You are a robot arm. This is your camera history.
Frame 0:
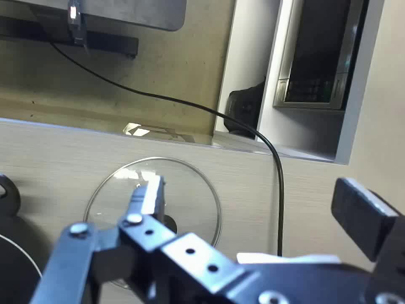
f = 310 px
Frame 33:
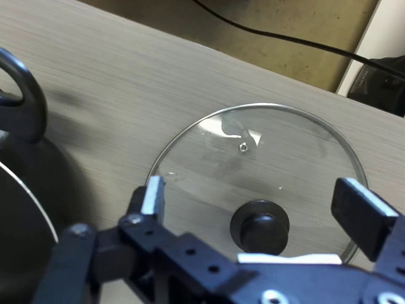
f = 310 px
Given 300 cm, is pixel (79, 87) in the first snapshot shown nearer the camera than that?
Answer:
Yes.
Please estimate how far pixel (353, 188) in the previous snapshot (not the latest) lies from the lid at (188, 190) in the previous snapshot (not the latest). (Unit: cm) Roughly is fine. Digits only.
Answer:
42
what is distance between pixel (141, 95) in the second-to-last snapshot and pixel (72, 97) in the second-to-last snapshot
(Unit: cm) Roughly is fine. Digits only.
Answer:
28
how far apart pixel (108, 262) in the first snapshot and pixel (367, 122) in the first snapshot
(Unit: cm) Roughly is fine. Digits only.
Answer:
66
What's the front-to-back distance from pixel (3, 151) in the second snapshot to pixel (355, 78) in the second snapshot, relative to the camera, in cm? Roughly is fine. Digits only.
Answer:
73
